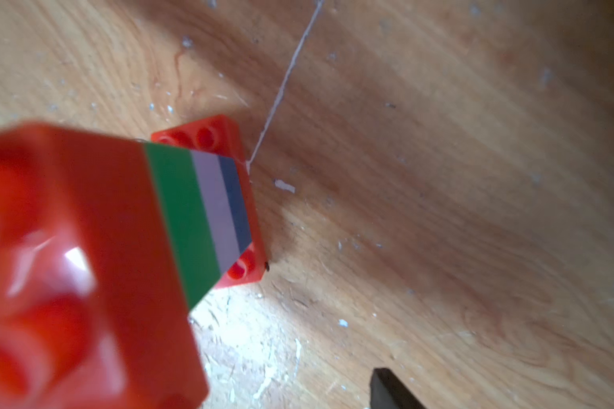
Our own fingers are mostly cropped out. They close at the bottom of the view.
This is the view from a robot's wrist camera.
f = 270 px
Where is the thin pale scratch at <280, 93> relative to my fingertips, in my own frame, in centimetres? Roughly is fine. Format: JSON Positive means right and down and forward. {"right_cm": 0, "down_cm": -9, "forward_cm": 7}
